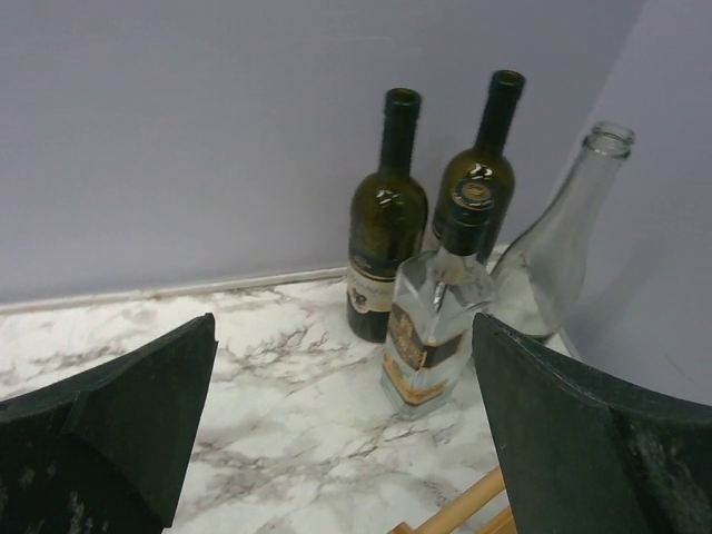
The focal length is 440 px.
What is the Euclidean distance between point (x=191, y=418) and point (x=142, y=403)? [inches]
1.3 inches.
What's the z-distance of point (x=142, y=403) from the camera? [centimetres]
10.0 centimetres.
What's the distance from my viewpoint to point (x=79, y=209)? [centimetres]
46.8 centimetres.
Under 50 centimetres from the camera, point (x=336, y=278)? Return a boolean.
False
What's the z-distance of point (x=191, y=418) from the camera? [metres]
0.129 metres.
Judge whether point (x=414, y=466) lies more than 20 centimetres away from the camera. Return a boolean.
True
